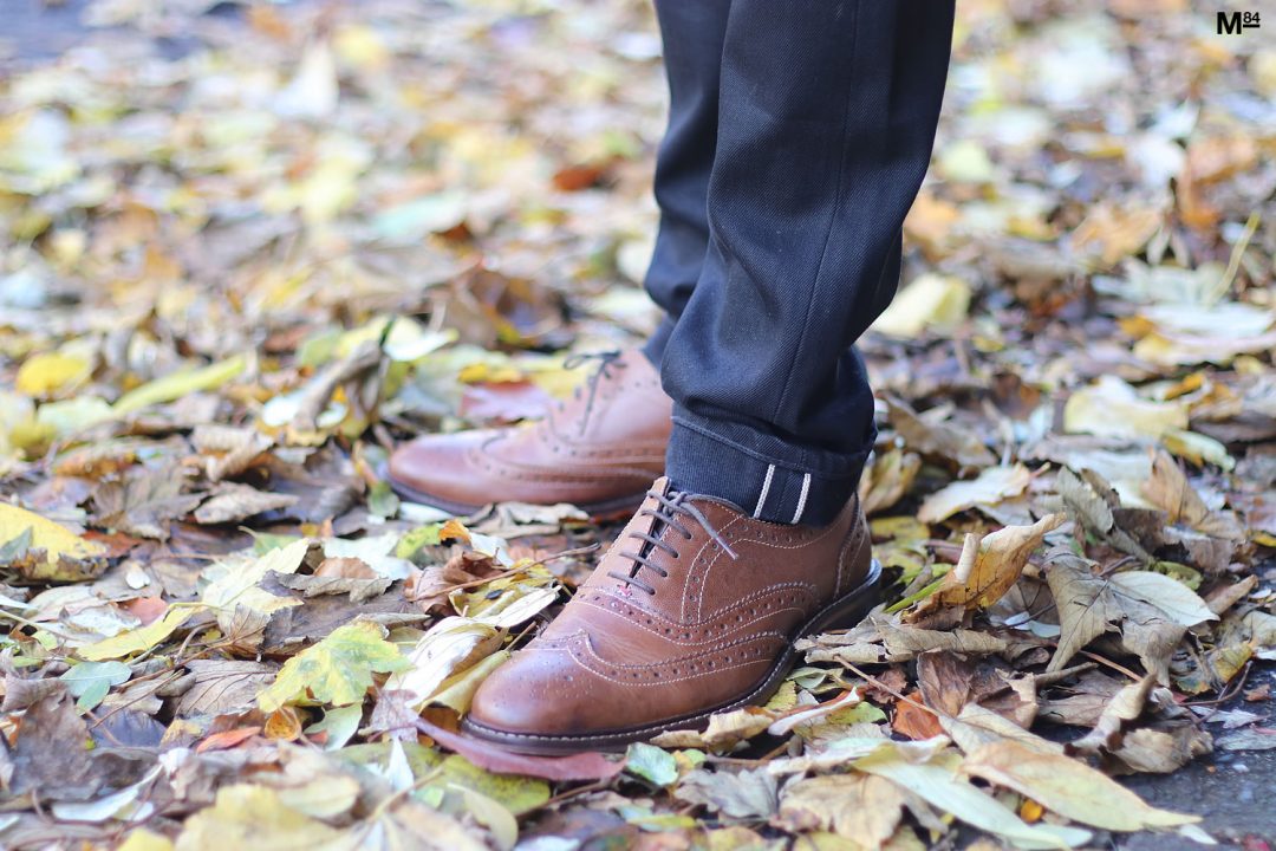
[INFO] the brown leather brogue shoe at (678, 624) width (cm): 12.3
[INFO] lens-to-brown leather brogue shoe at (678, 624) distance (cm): 104.1
